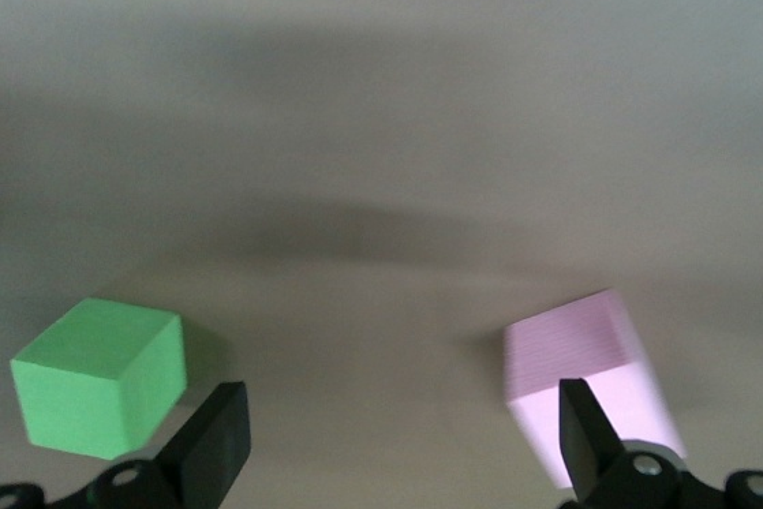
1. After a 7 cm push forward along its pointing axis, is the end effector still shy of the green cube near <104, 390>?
Yep.
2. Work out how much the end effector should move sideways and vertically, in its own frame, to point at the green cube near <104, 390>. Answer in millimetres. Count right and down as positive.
[-162, 54]
